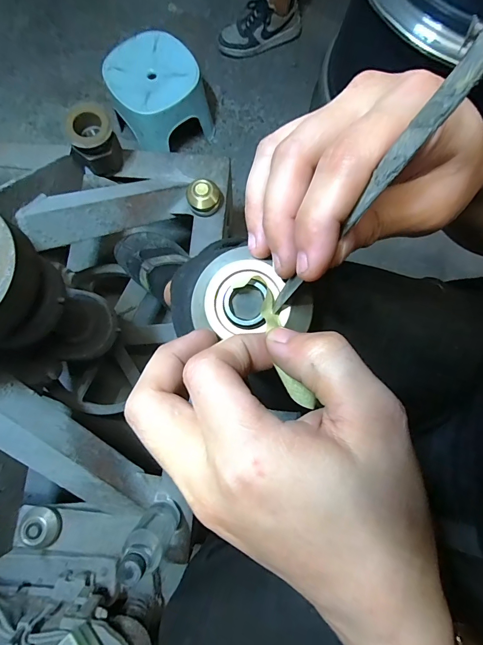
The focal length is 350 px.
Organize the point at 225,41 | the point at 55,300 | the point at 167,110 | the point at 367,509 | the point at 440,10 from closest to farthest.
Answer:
the point at 367,509 → the point at 55,300 → the point at 440,10 → the point at 167,110 → the point at 225,41

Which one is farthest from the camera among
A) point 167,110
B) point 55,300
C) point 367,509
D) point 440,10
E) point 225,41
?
point 225,41

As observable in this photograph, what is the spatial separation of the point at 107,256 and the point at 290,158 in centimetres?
92.2

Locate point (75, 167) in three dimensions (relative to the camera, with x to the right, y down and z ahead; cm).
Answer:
(-31.1, -29.0, 64.8)

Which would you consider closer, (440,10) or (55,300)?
(55,300)

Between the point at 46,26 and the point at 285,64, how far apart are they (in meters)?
0.726

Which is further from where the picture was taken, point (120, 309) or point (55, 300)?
point (120, 309)

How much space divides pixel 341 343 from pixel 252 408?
4.4 centimetres

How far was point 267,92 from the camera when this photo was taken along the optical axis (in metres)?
1.018

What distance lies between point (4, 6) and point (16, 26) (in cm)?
8.6

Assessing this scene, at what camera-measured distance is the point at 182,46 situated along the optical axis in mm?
842

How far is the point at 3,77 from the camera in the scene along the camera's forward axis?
1019 millimetres

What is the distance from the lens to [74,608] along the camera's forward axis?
1.868 ft

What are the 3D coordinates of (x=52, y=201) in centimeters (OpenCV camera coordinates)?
(-30.8, -19.7, 56.4)

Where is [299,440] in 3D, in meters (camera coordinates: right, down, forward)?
(0.019, 0.038, 0.113)

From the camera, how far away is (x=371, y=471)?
0.375 feet

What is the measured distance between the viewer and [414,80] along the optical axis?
131 mm

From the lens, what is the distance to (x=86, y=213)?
1.911 ft

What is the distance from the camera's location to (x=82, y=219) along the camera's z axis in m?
0.584

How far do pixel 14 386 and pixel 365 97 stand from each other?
1.866 feet

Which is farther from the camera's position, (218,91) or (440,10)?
(218,91)

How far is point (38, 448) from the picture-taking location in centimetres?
49.9

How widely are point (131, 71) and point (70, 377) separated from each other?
779 mm
